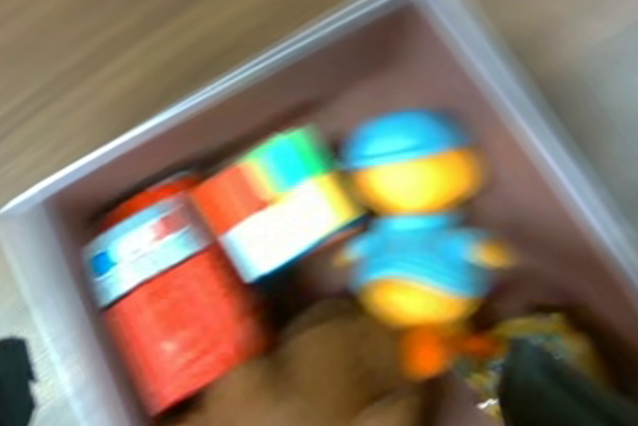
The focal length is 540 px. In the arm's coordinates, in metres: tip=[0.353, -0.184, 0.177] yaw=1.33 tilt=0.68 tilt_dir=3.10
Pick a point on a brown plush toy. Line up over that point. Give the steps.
Brown plush toy: pixel (318, 408)
Going straight down, the gripper lands at: (313, 324)
Gap right in the picture ≈ 0.002 m
Gap up in the picture ≈ -0.029 m
Picture right, in the arm's axes = (cos(yaw), sin(yaw)) = (cos(1.33), sin(1.33)) = (0.238, 0.971)
Picture up, in the arm's axes = (-sin(yaw), cos(yaw)) = (-0.971, 0.238)
Move = gap right × picture right + gap up × picture up = 0.002 × (0.238, 0.971) + (-0.029) × (-0.971, 0.238) = (0.029, -0.005) m
Goal = tip + move = (0.353, -0.184) + (0.029, -0.005) = (0.382, -0.189) m
Distance to move = √(0.029² + (-0.005)²) = 0.029 m
Lined up to begin with (within 0.02 m)? 0.029 ≥ 0.02, so no
